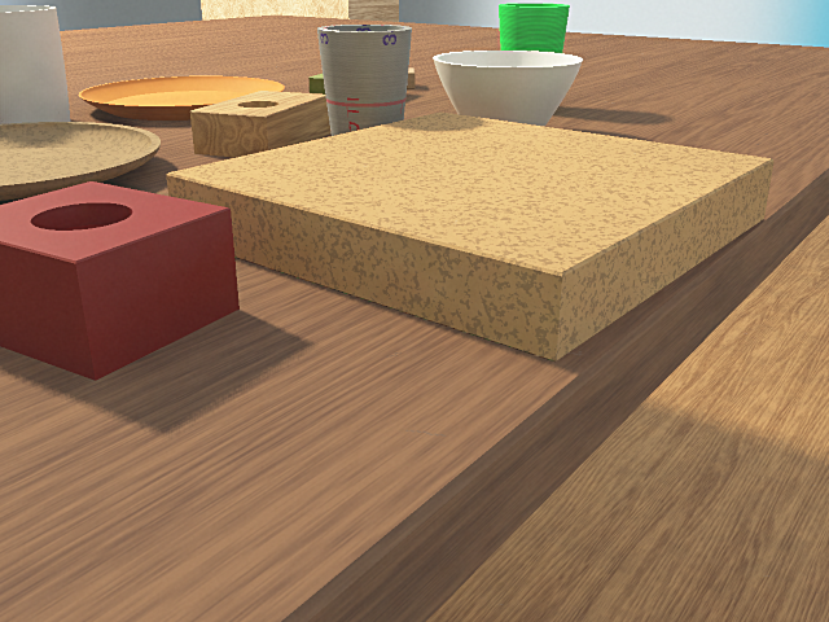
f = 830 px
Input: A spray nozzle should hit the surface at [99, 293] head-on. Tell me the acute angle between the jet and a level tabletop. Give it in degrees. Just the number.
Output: 0
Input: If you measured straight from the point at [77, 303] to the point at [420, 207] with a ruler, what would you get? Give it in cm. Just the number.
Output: 10.9
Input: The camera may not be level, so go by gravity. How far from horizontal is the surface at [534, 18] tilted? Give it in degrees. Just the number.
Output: 85
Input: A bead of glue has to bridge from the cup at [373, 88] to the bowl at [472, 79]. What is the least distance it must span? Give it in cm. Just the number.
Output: 4.0
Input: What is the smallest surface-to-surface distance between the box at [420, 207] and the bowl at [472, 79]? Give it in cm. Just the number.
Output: 4.0
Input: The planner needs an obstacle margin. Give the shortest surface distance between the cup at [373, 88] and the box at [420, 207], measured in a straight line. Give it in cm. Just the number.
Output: 0.9
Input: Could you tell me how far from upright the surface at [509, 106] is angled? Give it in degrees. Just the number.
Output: 29
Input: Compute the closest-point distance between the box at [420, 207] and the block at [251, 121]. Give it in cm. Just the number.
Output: 7.0
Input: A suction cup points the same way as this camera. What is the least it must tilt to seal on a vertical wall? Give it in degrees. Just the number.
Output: 23
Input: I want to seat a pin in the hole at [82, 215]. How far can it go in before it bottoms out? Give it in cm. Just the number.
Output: 0.7
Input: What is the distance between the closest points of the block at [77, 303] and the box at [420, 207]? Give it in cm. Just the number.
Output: 2.9
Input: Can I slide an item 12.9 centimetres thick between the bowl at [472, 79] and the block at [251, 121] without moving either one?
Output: nope
